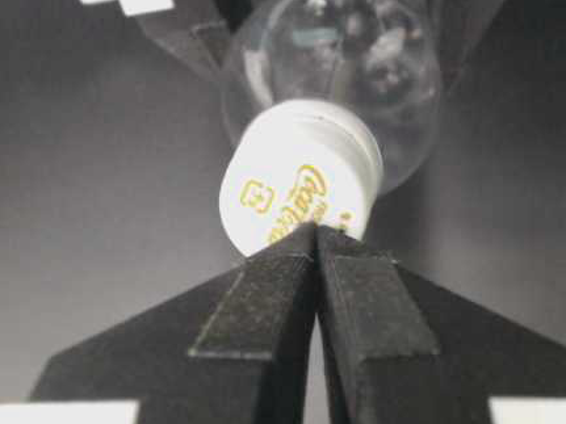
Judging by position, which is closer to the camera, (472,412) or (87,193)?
(472,412)

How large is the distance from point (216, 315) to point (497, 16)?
26.2cm

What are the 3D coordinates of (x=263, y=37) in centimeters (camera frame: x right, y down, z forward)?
(-0.5, -4.6, 22.7)

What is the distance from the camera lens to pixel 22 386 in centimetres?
43.9

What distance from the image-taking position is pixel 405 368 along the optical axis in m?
0.086

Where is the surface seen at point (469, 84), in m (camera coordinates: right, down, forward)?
(0.075, -0.051, 0.342)

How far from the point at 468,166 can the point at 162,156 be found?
132 mm

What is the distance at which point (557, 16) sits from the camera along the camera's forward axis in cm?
32.7

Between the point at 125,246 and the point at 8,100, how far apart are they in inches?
3.24

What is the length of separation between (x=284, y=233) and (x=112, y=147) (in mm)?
225

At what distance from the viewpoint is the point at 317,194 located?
164 mm

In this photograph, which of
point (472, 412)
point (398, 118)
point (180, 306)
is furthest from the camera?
point (398, 118)

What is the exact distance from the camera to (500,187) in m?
0.356

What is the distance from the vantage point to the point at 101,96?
0.369 m

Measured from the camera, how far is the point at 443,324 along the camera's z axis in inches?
3.85

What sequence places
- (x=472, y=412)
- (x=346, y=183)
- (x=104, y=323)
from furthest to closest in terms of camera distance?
1. (x=104, y=323)
2. (x=346, y=183)
3. (x=472, y=412)

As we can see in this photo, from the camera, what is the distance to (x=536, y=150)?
348 mm

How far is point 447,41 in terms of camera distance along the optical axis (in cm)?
26.7

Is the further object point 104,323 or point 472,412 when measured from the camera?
point 104,323

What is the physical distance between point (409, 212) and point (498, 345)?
0.278 metres

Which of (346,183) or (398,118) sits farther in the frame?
(398,118)

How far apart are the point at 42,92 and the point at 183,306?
289mm

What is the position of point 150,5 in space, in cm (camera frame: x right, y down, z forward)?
(-3.8, -5.9, 24.8)
